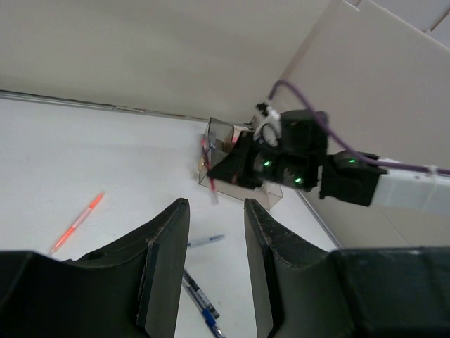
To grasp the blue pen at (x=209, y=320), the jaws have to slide left.
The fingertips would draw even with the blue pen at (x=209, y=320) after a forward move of 0.017 m.
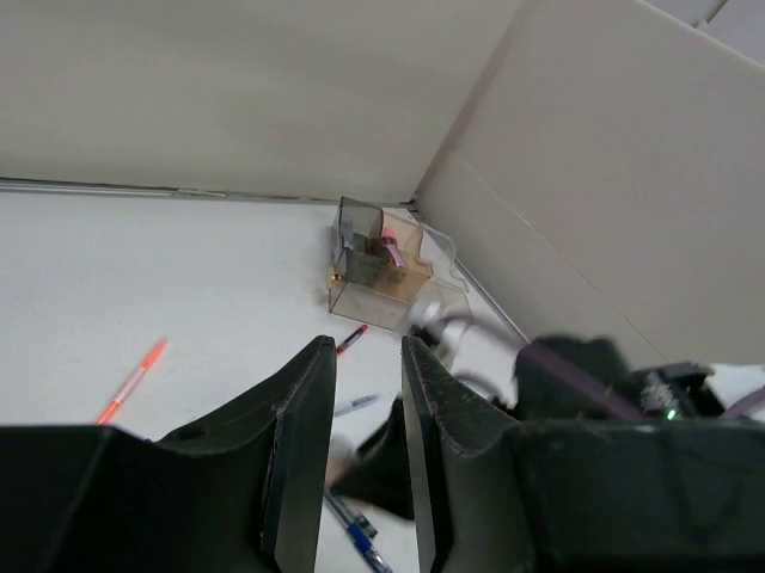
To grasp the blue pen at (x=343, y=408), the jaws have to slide left.
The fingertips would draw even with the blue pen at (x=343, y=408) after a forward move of 0.170 m.
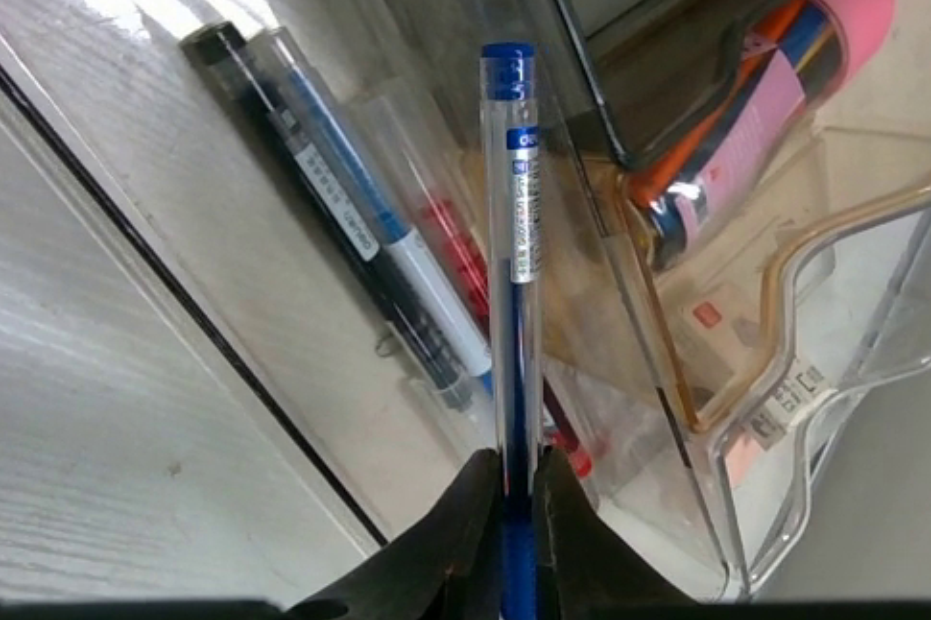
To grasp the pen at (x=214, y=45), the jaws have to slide left.
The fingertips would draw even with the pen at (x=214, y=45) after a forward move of 0.067 m.
